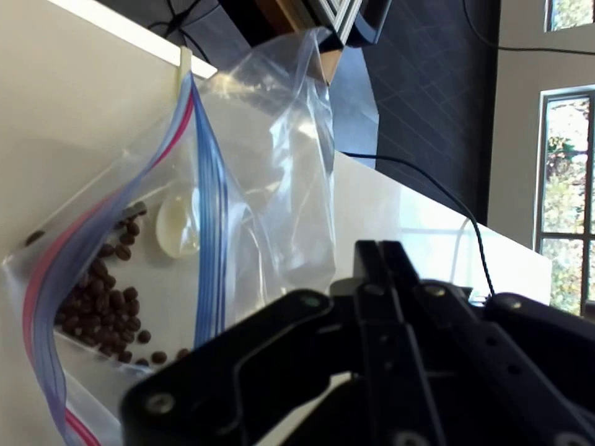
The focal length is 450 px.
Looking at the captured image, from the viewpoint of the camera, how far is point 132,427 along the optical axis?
3.08 inches

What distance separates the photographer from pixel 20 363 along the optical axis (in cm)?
23.6

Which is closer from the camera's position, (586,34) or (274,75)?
(274,75)

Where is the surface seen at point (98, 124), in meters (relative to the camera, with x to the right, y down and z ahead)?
(-0.117, -0.058, 0.268)

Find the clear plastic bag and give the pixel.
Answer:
[277, 155]

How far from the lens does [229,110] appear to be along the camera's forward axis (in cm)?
33.3

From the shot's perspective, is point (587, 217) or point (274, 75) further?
point (587, 217)

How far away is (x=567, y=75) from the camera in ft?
13.280

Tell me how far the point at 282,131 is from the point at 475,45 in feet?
14.416

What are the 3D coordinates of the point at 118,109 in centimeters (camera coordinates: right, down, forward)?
(-11.0, -7.0, 27.8)

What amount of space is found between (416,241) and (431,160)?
2.830m

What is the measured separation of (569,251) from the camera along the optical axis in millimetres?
3966

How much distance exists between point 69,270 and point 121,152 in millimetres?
110

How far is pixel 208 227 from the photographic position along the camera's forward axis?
0.698 feet

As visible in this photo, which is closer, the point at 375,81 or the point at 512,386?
the point at 512,386

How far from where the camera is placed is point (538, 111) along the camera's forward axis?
4.131 metres

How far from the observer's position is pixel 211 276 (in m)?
0.206

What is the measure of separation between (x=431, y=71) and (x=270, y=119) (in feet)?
10.790
